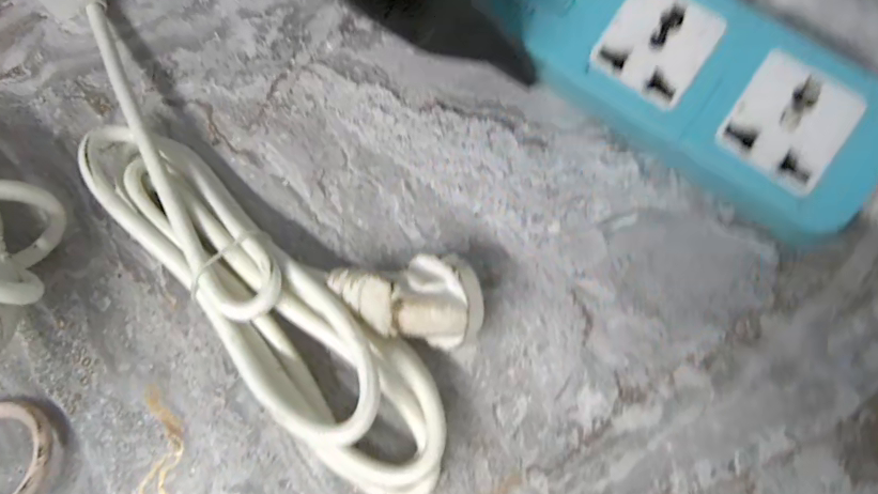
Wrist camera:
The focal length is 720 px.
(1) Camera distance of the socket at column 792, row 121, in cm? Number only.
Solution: 23.4
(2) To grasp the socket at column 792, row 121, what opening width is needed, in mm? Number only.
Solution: 35
